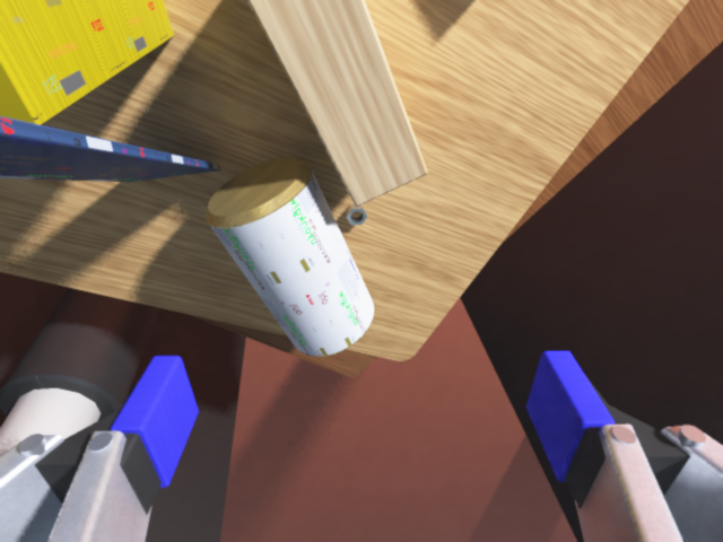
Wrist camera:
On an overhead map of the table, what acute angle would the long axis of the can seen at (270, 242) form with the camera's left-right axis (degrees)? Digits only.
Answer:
71
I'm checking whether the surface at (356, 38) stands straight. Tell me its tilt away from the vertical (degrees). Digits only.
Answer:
90
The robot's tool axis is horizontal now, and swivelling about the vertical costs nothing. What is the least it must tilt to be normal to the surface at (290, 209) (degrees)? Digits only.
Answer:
56
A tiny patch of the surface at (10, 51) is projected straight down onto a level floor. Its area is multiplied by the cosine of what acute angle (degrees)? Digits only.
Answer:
90
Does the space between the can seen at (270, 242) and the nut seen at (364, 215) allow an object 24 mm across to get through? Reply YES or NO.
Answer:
NO.
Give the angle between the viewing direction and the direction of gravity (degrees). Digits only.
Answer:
38
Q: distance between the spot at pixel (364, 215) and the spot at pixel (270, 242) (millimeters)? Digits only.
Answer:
86
